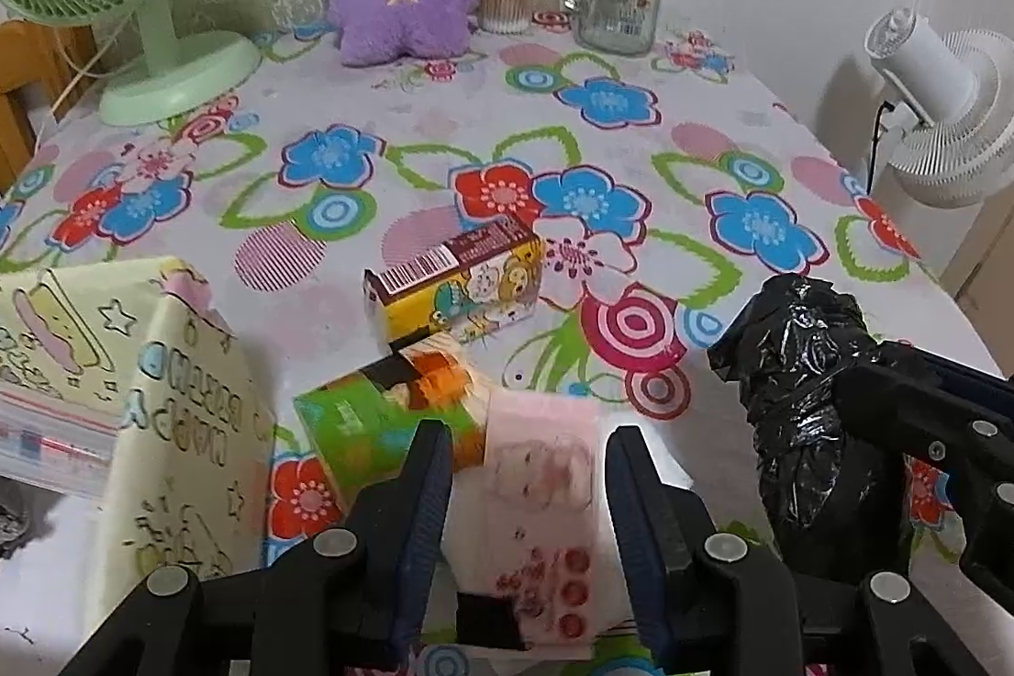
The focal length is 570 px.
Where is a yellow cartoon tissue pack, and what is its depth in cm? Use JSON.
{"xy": [469, 286], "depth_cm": 22.5}
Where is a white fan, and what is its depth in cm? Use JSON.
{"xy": [974, 112], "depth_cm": 53.9}
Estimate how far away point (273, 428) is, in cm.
21.4
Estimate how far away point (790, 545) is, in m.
0.132
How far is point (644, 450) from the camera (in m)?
0.110
